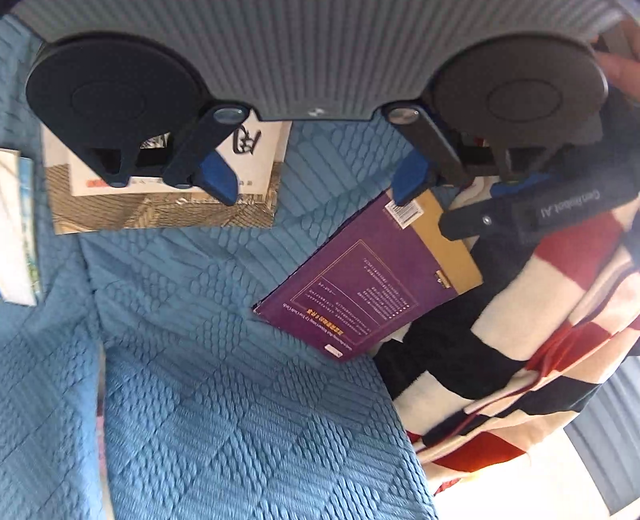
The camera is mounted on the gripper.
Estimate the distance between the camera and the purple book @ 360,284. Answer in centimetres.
The purple book @ 360,284 lies at roughly 29 centimetres from the camera.
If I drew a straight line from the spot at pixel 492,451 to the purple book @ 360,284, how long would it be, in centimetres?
The Euclidean distance from the spot at pixel 492,451 to the purple book @ 360,284 measures 41 centimetres.
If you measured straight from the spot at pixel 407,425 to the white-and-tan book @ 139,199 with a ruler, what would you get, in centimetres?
A straight line from the spot at pixel 407,425 to the white-and-tan book @ 139,199 would be 40 centimetres long.
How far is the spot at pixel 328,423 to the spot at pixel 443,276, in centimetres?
The real-world distance between the spot at pixel 328,423 and the spot at pixel 443,276 is approximately 21 centimetres.
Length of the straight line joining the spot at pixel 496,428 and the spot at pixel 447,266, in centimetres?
From the spot at pixel 496,428 to the spot at pixel 447,266 it is 31 centimetres.
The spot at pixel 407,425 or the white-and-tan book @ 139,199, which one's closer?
Comparing the white-and-tan book @ 139,199 and the spot at pixel 407,425, the smaller distance from the camera belongs to the white-and-tan book @ 139,199.
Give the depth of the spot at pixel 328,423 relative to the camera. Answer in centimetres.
The image puts the spot at pixel 328,423 at a depth of 31 centimetres.
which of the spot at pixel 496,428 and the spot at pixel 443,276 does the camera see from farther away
Of the pair the spot at pixel 496,428 and the spot at pixel 443,276, the one farther out is the spot at pixel 496,428.
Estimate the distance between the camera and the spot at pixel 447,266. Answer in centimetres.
From the lens, the spot at pixel 447,266 is about 28 centimetres away.
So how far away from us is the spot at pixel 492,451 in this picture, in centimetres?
The depth of the spot at pixel 492,451 is 37 centimetres.
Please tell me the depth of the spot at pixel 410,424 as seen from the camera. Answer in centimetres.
The range from the camera to the spot at pixel 410,424 is 34 centimetres.
